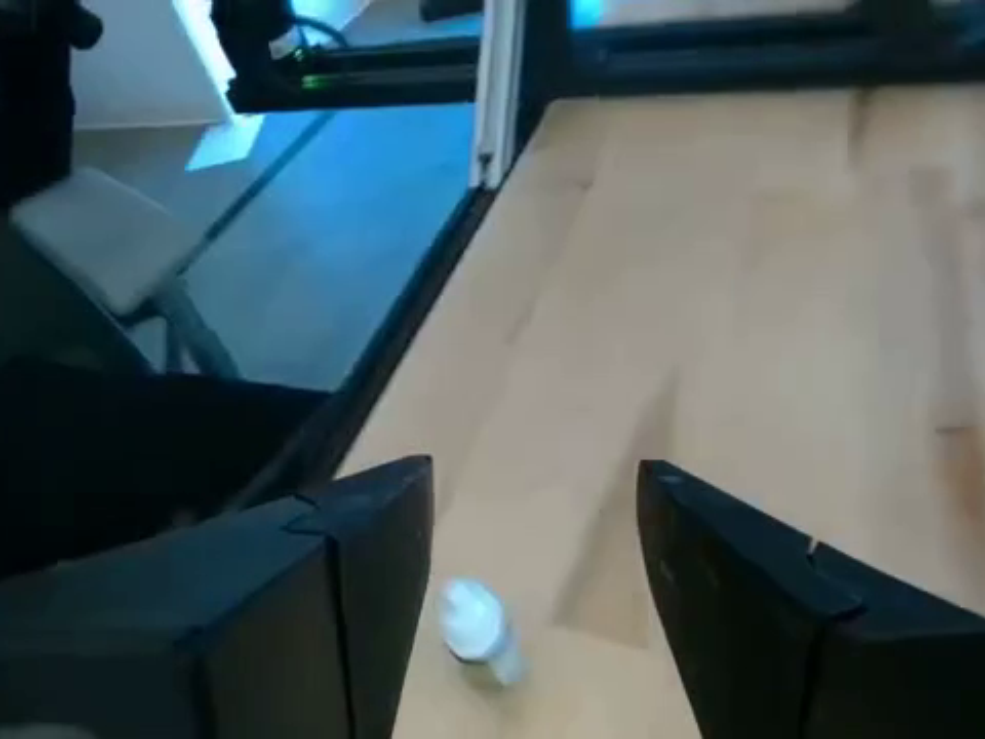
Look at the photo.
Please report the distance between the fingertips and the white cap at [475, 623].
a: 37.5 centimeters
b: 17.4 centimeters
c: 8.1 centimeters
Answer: c
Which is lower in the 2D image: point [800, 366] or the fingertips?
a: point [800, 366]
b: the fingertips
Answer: b
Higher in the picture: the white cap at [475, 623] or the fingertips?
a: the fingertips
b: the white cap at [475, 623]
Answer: a
